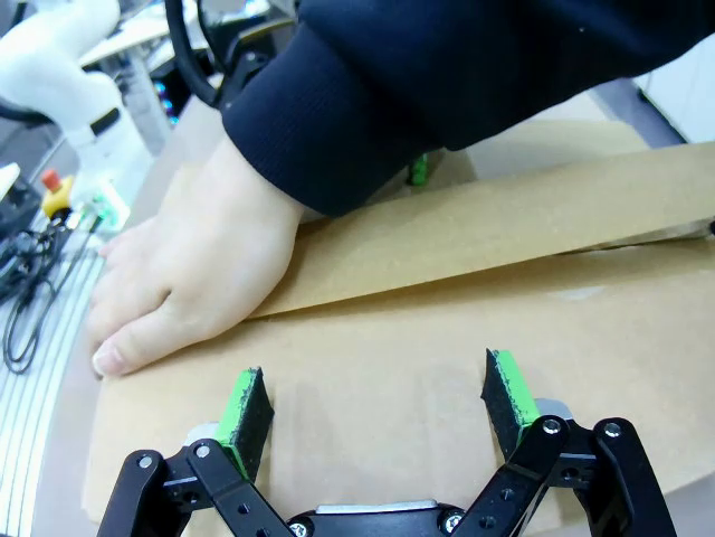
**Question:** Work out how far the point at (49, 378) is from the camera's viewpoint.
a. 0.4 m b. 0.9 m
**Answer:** a. 0.4 m

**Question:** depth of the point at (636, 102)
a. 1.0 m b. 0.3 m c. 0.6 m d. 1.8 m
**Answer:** d. 1.8 m

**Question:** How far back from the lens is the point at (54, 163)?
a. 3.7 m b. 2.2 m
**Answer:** b. 2.2 m

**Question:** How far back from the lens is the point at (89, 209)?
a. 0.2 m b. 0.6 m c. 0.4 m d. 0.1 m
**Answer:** b. 0.6 m

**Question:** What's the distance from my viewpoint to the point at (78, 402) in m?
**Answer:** 0.3 m.

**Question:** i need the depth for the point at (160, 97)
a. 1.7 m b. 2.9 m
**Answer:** a. 1.7 m

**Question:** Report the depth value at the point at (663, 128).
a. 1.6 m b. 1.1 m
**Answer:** a. 1.6 m

